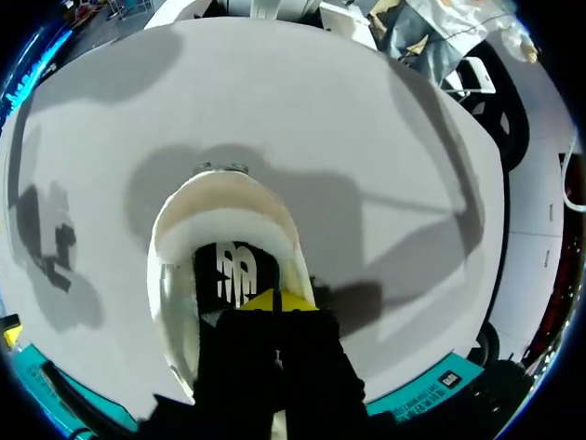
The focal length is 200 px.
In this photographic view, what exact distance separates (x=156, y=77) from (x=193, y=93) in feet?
0.197

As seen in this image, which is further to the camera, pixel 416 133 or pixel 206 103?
pixel 416 133

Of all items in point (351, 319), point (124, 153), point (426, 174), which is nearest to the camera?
point (124, 153)

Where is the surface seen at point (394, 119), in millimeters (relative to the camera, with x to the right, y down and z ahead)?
(134, -130, 208)

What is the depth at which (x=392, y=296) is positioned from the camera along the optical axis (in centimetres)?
21.5

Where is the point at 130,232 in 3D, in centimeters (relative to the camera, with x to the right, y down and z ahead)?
(-15.1, 1.2, 13.8)

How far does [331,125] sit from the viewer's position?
0.606 feet

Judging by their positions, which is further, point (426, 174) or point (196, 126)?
point (426, 174)

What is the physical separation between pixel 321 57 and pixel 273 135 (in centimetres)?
13.4

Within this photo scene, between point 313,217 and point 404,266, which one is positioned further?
point 404,266

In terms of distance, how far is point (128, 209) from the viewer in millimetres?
137

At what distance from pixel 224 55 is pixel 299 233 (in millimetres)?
213

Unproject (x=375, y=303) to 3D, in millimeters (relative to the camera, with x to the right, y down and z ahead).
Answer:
(100, 101, 208)

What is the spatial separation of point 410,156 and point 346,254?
0.155 metres

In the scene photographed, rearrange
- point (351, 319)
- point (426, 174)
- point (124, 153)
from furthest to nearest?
1. point (426, 174)
2. point (351, 319)
3. point (124, 153)

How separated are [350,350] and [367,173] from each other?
0.705ft

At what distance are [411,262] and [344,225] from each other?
0.120 meters

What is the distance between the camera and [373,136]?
19.9 centimetres

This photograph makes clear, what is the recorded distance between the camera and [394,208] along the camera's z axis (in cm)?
20.9

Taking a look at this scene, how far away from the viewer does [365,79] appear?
0.642ft

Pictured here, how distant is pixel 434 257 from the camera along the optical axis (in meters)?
0.236

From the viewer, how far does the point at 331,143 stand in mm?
185

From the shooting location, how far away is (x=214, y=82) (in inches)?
5.99
